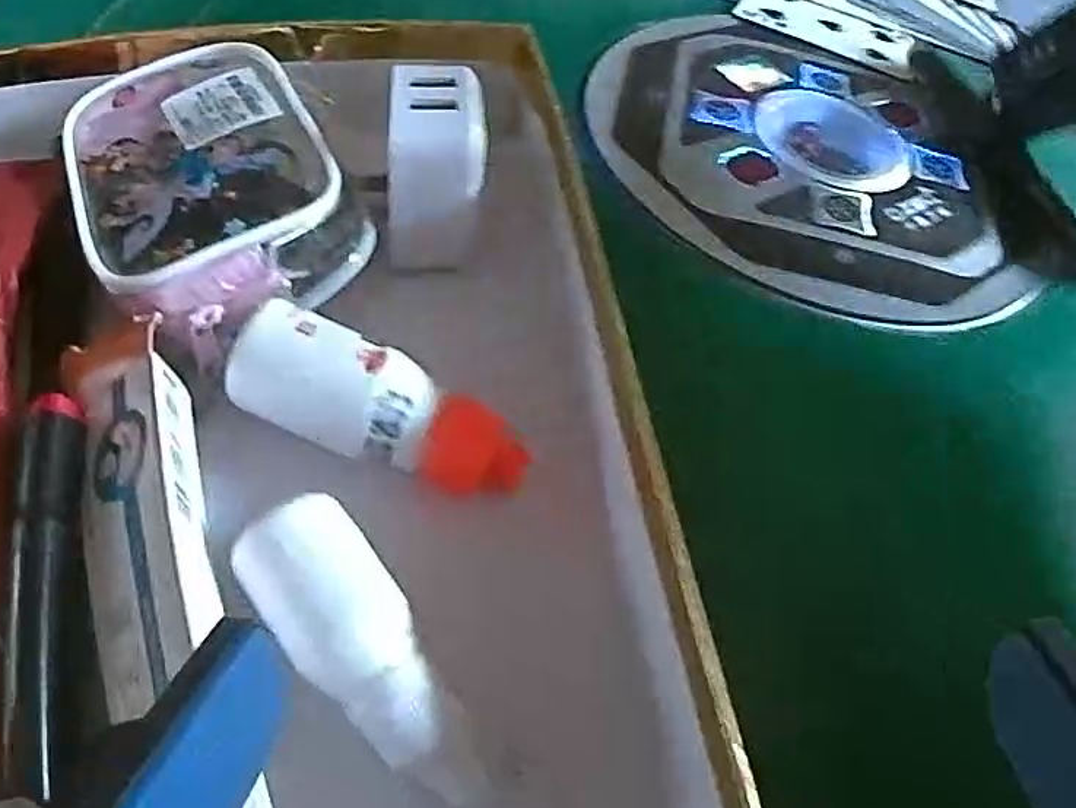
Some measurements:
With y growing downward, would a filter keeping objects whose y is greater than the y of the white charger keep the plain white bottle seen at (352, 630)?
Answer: Yes
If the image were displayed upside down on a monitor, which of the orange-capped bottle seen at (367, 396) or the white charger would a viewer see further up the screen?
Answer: The orange-capped bottle
